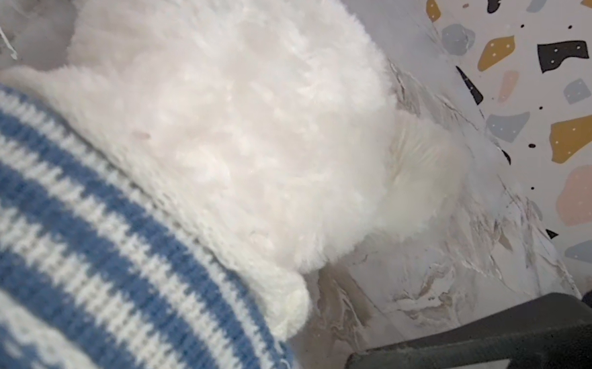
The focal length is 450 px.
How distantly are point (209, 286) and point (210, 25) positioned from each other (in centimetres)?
6.9

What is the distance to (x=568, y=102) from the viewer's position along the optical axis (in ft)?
1.982

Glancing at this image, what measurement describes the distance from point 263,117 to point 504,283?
0.361 metres

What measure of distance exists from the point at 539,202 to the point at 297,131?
0.566 meters

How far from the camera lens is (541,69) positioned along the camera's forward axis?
2.013ft

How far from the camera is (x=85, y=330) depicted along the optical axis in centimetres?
6.2

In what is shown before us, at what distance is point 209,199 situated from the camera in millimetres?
101

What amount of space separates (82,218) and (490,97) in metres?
0.629

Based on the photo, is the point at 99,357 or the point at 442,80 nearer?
the point at 99,357

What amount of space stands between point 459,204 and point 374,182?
0.287m

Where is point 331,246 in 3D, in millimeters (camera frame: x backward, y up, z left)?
(-147, -19, -10)

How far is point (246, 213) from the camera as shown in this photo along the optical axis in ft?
0.358

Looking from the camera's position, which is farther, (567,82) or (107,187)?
(567,82)

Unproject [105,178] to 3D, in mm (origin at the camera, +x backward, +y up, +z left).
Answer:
(-79, 1, 35)

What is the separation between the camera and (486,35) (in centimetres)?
63.6

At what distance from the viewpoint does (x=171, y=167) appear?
3.70 inches

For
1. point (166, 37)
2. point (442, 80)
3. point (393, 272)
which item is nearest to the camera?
point (166, 37)

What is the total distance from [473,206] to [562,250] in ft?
0.772

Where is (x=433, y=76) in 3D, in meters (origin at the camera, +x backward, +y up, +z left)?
(-0.517, 0.093, -0.125)

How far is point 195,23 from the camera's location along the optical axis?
4.82 inches

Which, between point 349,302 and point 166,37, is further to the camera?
point 349,302

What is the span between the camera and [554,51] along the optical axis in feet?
1.991

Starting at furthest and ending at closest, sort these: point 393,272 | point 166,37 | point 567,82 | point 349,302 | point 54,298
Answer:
point 567,82 → point 393,272 → point 349,302 → point 166,37 → point 54,298
